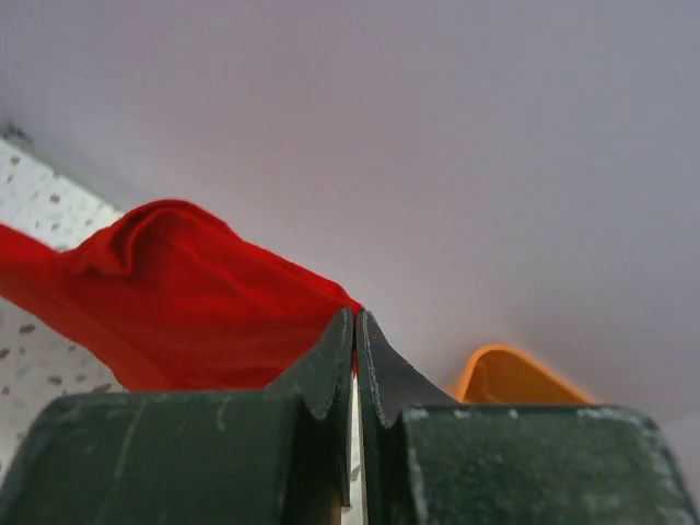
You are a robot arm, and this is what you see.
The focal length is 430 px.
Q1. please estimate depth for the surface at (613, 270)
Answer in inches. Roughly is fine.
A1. 19 inches

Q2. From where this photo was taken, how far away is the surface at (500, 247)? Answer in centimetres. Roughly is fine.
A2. 53 centimetres

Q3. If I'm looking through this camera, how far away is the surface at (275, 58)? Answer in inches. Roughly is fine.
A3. 19 inches

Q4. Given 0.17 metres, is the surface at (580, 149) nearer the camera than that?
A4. no

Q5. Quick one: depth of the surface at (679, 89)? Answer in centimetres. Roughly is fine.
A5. 36 centimetres

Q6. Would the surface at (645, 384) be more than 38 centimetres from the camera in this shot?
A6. yes

